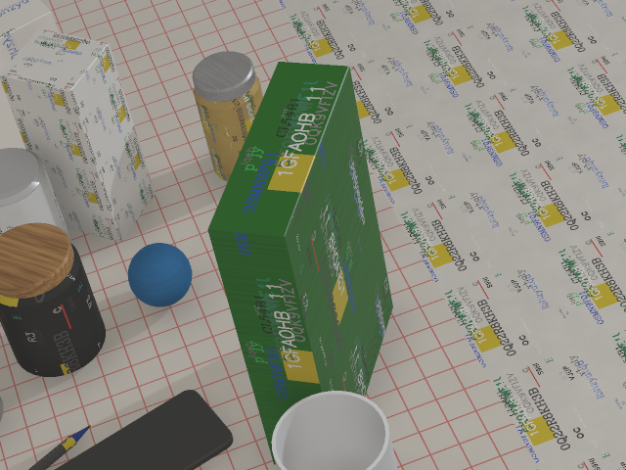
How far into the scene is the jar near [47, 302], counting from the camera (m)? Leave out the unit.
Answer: 1.45
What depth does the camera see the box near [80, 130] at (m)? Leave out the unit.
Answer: 1.53
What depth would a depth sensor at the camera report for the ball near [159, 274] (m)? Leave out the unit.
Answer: 1.52
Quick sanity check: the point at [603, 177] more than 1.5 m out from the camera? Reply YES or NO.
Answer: YES
